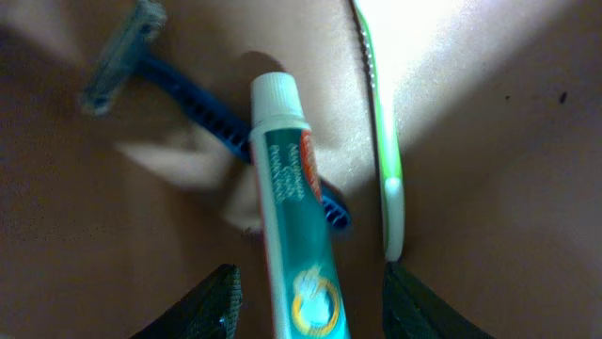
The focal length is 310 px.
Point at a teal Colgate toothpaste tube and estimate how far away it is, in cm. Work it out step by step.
Position in the image: (308, 310)
Opposite edges: (261, 214), (320, 203)
Apparent span = √((320 − 261)² + (214 − 203)²) = 60 px
Physical span ≈ 1.8 cm
Distance = focal length × physical span ÷ apparent span = 310 × 1.8 ÷ 60 = 9.3 cm
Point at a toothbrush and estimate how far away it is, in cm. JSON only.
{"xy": [391, 188], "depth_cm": 12.9}
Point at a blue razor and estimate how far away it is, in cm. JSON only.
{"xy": [126, 57], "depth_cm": 10.2}
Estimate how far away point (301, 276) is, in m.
0.087
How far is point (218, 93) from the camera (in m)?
0.119
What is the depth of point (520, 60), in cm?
11.5
